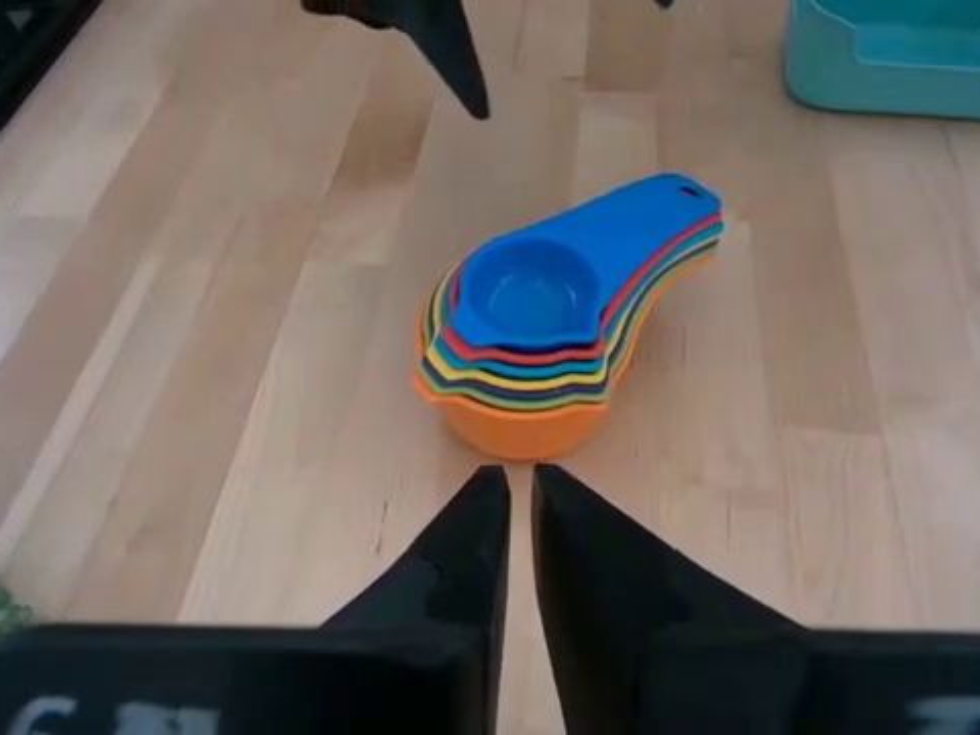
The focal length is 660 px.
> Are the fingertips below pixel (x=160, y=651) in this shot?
no
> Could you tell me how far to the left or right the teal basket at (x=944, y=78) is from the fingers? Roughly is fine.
0.26 m to the right
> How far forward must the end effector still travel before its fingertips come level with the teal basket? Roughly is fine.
roughly 0.30 m
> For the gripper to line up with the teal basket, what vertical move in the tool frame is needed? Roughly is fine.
0.09 m up
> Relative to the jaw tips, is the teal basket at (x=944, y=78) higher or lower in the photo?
higher
